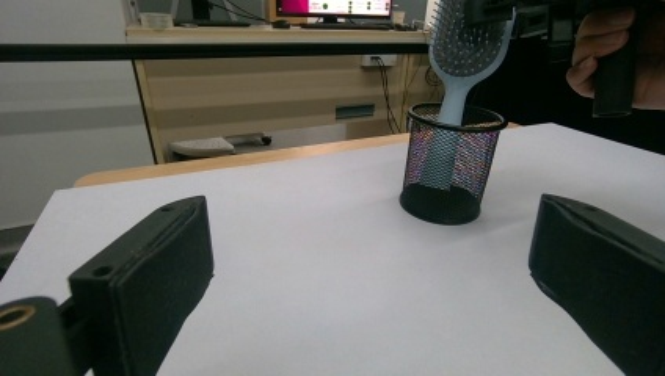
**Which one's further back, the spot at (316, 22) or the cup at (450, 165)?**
the spot at (316, 22)

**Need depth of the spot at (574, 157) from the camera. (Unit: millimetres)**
499 mm

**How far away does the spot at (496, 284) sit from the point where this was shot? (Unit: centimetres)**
25.1 cm

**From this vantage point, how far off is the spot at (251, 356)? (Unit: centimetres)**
19.2 cm

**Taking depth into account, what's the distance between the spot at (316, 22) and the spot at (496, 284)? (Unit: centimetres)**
170.3 cm

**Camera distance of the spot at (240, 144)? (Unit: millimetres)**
2136 mm

